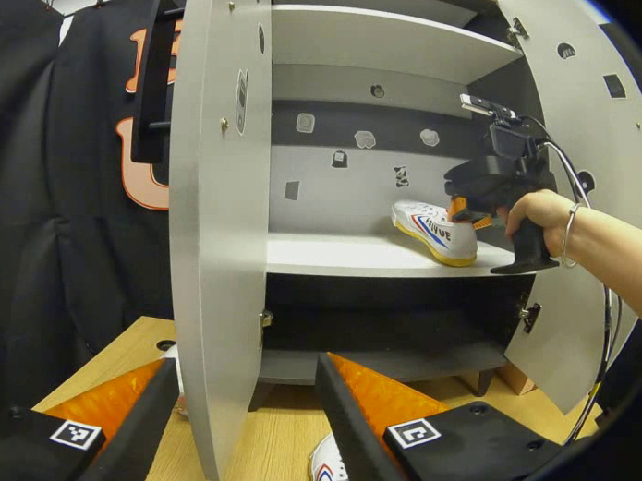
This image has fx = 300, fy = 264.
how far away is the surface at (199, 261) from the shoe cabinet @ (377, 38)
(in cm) 65 cm.
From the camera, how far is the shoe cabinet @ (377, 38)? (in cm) 49 cm.
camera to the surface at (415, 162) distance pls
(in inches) 27 in.
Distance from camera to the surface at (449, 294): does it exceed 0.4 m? Yep.
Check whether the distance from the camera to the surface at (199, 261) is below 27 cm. Yep.
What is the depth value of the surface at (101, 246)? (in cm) 75 cm.
